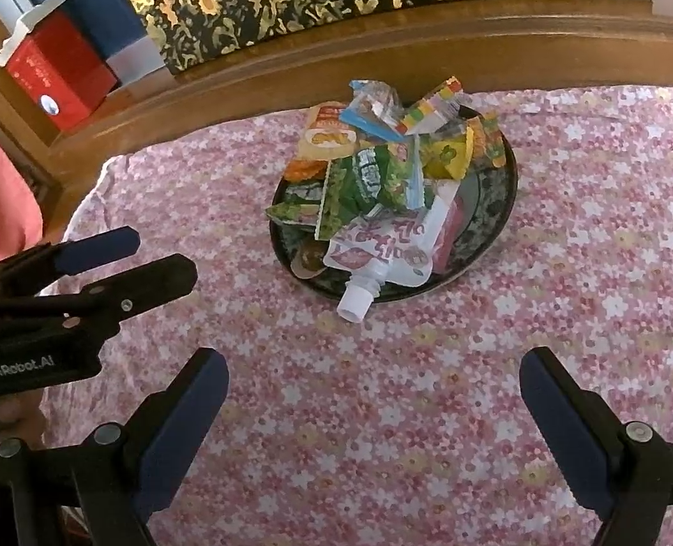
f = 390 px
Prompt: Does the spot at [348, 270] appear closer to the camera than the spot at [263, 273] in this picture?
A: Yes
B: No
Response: A

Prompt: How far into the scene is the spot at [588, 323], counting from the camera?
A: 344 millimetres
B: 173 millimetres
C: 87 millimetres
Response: B

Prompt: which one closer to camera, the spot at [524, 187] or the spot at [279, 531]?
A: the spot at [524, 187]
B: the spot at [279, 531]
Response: B

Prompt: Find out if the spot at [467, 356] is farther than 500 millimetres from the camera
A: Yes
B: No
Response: B

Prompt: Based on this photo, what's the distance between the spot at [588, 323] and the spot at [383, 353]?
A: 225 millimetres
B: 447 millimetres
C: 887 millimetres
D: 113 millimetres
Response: D

